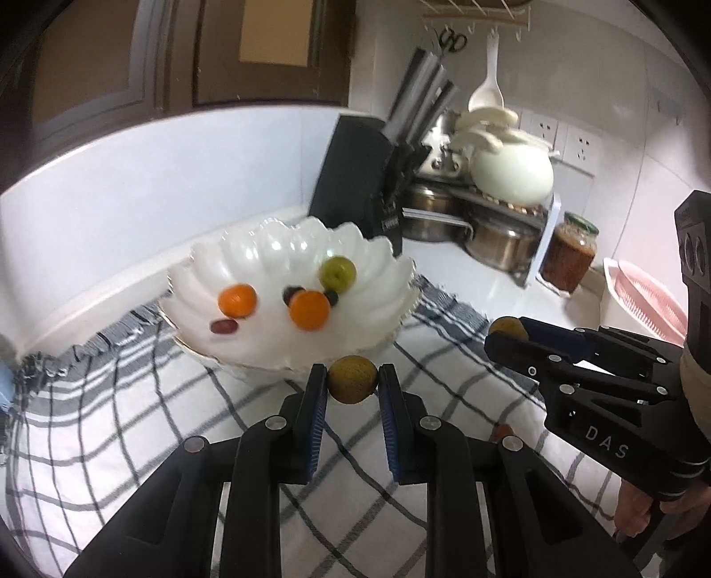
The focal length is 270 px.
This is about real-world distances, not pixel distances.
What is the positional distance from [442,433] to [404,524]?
153 millimetres

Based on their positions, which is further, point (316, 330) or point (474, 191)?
point (474, 191)

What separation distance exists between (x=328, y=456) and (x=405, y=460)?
0.16 m

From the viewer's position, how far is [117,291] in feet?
0.90

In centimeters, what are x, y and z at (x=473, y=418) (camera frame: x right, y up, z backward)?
(11.6, -11.1, -22.8)

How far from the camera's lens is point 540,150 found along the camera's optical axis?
31.0 cm

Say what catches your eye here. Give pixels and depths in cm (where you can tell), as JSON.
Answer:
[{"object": "white scalloped bowl", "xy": [377, 262], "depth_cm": 35.7}, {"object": "small brownish-yellow fruit", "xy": [352, 380], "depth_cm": 11.3}, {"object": "pink rack", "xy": [644, 307]}, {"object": "green fruit", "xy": [337, 272], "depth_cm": 33.4}, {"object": "red grape", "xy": [223, 327], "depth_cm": 27.7}, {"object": "checked cloth", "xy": [133, 427], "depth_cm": 18.1}]

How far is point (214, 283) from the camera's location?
0.33 m

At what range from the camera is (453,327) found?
32.9cm

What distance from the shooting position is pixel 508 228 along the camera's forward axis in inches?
16.20

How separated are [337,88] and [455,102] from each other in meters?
0.26

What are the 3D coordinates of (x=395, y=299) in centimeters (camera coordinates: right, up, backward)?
(4.8, 0.4, -30.7)

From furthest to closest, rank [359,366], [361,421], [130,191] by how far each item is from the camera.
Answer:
1. [130,191]
2. [361,421]
3. [359,366]

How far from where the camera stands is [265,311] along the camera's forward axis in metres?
0.32

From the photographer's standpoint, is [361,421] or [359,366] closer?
[359,366]

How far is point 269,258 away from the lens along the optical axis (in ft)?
1.25

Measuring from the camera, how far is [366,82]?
18.07 inches

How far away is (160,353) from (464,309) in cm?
39.6
